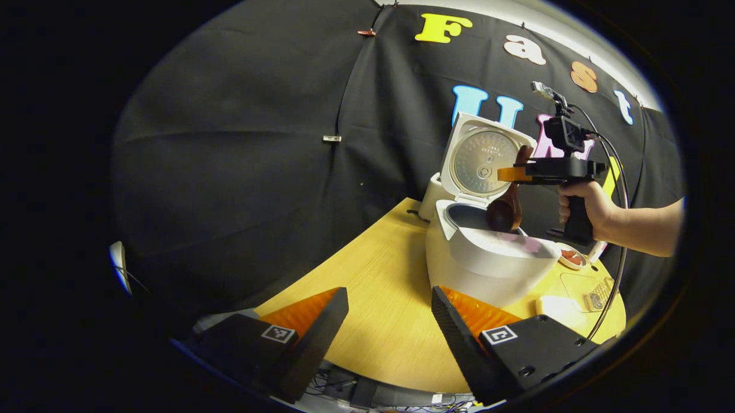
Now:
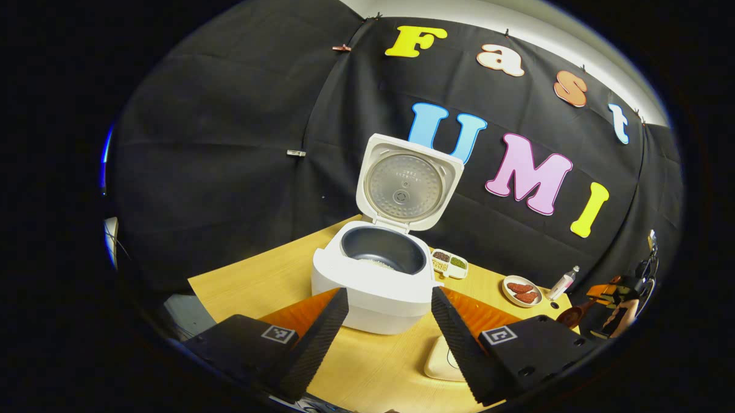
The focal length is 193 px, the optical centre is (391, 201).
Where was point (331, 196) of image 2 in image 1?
[370, 182]
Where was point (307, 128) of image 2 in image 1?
[340, 112]
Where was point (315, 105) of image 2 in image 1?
[346, 88]
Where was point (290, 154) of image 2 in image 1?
[326, 139]
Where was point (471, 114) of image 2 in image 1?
[508, 96]
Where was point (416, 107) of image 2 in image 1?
[456, 89]
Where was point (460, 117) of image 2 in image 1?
[499, 99]
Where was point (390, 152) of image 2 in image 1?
[477, 129]
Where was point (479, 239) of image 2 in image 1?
[526, 213]
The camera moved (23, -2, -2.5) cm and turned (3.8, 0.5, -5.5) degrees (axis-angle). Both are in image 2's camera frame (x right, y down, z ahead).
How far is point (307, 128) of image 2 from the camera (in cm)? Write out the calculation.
Same point in image 1: (340, 112)
Lens distortion: too large to triangulate
Depth by eye ≈ 86.9 cm
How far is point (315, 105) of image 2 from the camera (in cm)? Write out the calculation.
Same point in image 1: (346, 88)
Lens distortion: too large to triangulate
Depth by eye ≈ 83.8 cm
